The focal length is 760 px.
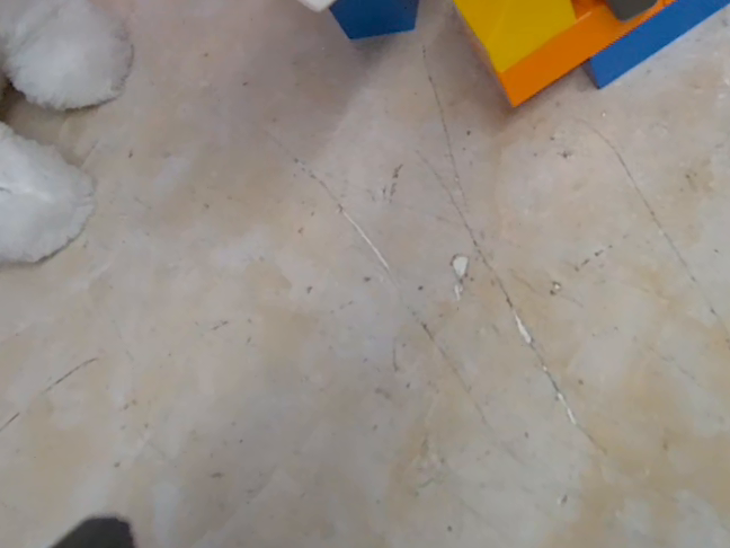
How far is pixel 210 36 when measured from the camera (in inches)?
14.54

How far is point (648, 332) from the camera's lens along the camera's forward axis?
0.23 metres

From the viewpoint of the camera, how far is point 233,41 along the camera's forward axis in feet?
1.18

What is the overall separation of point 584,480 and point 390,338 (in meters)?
0.08

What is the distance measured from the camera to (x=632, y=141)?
0.823ft

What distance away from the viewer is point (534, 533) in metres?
0.22

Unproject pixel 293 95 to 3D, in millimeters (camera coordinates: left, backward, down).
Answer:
(29, -330, -74)

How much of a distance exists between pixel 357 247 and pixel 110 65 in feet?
0.55

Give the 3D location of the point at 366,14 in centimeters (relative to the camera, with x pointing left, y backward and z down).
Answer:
(-0.2, -31.3, -10.4)

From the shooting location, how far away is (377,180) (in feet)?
0.96

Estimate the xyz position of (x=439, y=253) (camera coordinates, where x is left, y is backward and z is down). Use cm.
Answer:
(-2.8, -26.9, -0.8)

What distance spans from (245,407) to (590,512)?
0.398 ft

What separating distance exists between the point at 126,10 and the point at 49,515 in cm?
22.9

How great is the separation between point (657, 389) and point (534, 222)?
2.60 inches

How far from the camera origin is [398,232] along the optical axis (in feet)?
0.92

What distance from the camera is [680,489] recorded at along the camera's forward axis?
0.21 meters

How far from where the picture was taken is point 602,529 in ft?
0.70
